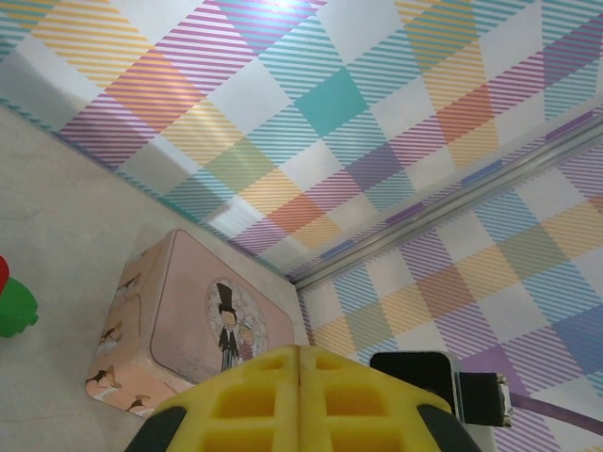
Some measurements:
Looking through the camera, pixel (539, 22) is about 52.9cm away.
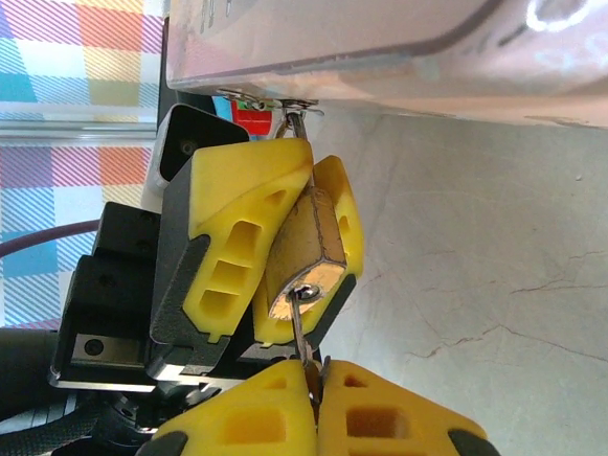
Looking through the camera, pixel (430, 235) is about 19.6cm away.
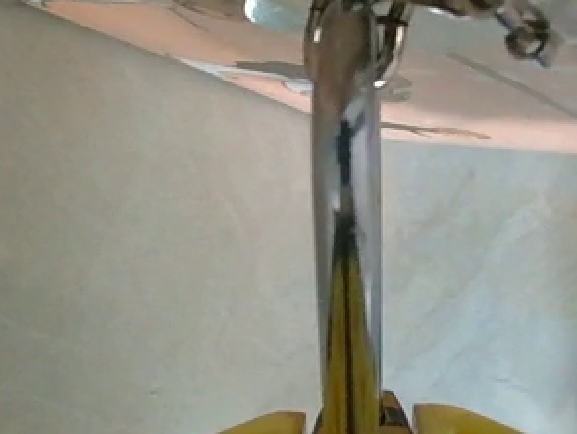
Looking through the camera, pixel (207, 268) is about 14.7cm away.
